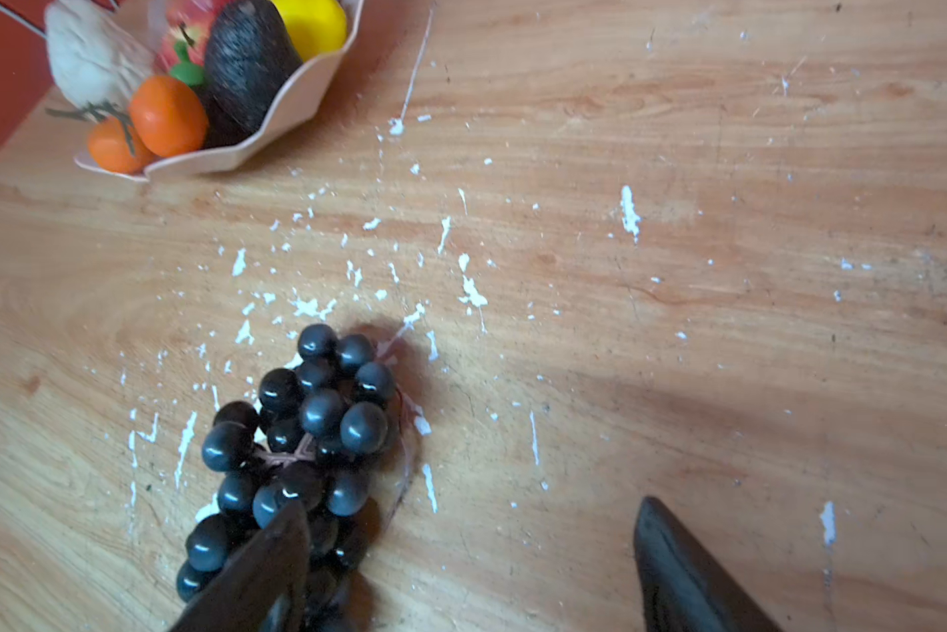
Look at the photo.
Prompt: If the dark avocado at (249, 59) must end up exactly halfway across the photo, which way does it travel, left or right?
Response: Right.

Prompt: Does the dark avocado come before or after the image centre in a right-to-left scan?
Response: After.

